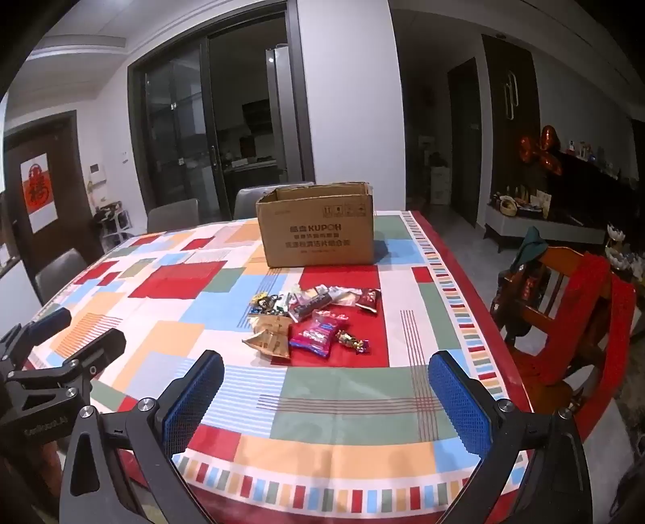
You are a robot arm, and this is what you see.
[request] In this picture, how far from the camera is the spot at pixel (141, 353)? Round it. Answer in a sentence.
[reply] From where the picture was taken, the spot at pixel (141, 353) is about 33 centimetres away.
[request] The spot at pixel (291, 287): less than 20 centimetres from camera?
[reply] No.
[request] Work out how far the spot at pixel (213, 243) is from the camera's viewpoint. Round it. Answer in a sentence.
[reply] The spot at pixel (213, 243) lies at roughly 75 centimetres from the camera.
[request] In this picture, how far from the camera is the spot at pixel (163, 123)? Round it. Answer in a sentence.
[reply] The spot at pixel (163, 123) appears at a camera distance of 145 centimetres.
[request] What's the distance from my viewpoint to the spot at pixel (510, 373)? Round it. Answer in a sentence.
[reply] In this image, the depth of the spot at pixel (510, 373) is roughly 24 centimetres.
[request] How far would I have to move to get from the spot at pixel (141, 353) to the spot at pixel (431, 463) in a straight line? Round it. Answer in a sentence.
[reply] A string stretched from the spot at pixel (141, 353) to the spot at pixel (431, 463) would measure 46 centimetres.
